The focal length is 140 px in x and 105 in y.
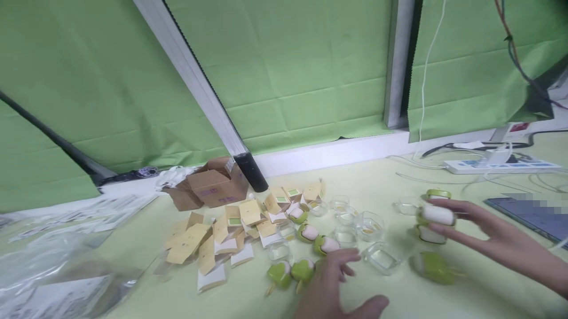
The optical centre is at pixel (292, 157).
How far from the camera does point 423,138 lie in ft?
2.071

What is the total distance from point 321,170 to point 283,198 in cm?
30.4

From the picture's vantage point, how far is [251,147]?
74.3 cm

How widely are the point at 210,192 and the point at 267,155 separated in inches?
11.89

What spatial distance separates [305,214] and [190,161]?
0.767m

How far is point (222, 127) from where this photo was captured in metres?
0.623

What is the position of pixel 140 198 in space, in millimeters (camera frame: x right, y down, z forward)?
(-820, 292, 767)

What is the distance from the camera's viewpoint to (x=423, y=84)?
1.663 feet

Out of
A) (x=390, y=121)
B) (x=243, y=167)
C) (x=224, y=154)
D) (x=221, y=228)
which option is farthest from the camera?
(x=224, y=154)

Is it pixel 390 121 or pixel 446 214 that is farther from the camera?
pixel 390 121

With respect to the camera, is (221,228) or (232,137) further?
(232,137)

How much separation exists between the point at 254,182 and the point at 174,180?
319 mm

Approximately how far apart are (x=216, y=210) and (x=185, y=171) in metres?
0.243

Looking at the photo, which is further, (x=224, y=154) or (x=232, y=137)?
(x=224, y=154)

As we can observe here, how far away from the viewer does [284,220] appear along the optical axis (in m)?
0.403

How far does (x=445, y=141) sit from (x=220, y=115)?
3.292ft

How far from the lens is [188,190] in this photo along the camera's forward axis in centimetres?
54.6

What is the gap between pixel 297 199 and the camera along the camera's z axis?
0.463 meters

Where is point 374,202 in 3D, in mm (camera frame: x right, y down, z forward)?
(254, 181, 436)

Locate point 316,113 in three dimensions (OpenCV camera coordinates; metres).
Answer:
(0.113, -0.269, 0.645)

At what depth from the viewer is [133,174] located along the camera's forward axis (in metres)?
0.697

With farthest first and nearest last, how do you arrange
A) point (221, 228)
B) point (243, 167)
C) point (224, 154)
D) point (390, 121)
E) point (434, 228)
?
point (224, 154) → point (390, 121) → point (243, 167) → point (221, 228) → point (434, 228)

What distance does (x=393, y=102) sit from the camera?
60.3cm
